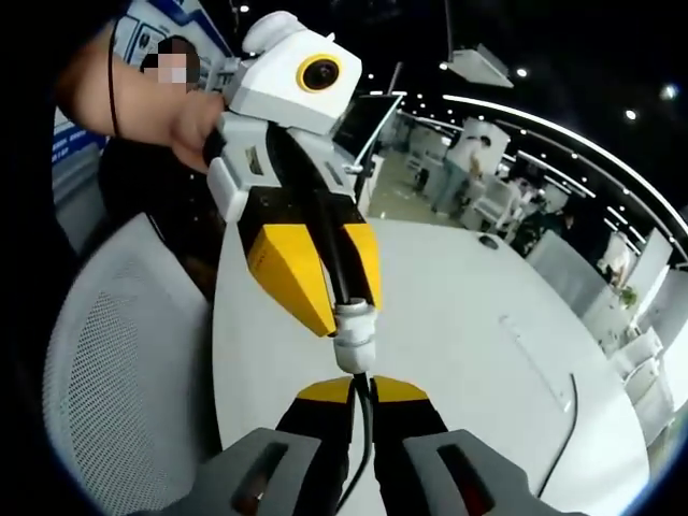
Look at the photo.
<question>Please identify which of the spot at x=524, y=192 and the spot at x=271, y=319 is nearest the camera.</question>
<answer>It looks like the spot at x=271, y=319 is nearer.</answer>
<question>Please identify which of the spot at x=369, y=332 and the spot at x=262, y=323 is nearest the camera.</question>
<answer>It looks like the spot at x=369, y=332 is nearer.</answer>
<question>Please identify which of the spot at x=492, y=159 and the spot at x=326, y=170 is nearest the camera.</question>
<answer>It looks like the spot at x=326, y=170 is nearer.</answer>
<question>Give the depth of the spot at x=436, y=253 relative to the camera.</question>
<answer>0.633 m from the camera.</answer>
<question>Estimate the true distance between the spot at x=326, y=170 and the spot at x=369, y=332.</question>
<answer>Approximately 0.099 m.</answer>
